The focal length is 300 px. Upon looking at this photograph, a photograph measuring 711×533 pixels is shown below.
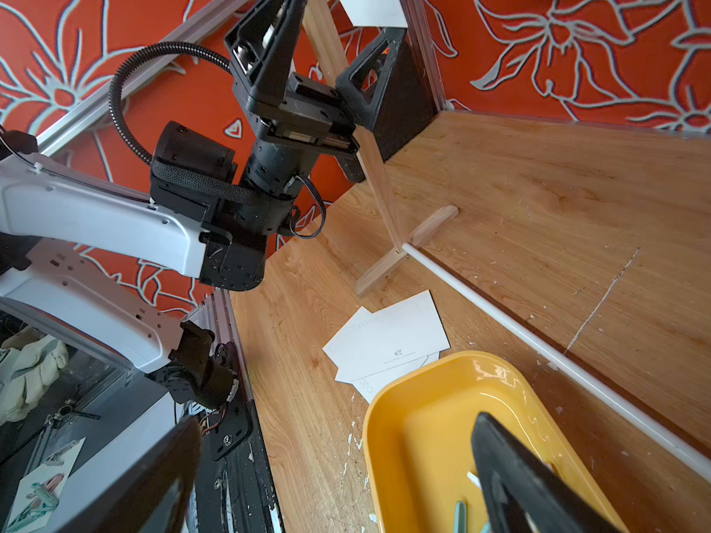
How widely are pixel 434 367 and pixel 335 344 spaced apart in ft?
0.65

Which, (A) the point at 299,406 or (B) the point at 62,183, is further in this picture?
(A) the point at 299,406

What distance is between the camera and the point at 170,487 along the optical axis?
0.08 meters

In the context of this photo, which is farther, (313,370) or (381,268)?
(381,268)

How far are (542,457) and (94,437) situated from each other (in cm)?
81.6

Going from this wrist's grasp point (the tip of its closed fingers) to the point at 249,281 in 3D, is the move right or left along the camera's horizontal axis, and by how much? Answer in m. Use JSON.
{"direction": "left", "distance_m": 0.111}

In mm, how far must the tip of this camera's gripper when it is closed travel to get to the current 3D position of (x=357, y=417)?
328

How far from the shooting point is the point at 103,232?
0.27 metres

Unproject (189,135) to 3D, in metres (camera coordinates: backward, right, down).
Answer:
(-0.251, -0.147, -0.108)

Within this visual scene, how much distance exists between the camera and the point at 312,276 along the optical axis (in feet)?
2.04

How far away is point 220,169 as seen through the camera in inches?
10.40

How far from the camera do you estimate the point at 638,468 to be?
266 millimetres

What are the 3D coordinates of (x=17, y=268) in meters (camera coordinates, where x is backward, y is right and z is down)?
(-0.266, -0.324, 0.002)

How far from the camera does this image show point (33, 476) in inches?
23.79

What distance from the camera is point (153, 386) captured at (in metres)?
0.63

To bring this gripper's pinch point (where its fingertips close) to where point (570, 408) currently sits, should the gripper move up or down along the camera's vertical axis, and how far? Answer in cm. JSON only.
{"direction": "down", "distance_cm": 8.1}

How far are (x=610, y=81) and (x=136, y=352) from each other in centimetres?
78.6

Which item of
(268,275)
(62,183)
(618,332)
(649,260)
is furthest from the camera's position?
(268,275)

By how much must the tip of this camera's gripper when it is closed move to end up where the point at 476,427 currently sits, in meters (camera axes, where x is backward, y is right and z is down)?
(-0.003, 0.043, -0.001)

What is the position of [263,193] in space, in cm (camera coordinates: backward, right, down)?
(-28.4, -9.0, -6.7)

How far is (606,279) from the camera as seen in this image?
1.206 ft

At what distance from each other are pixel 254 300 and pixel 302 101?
49.3 centimetres

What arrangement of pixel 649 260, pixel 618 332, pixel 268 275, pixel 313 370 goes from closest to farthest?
1. pixel 618 332
2. pixel 649 260
3. pixel 313 370
4. pixel 268 275

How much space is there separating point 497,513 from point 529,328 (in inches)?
13.03

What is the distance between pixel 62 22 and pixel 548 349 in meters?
0.82

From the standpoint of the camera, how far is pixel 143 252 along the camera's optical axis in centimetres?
28.1

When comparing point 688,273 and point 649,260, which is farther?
point 649,260
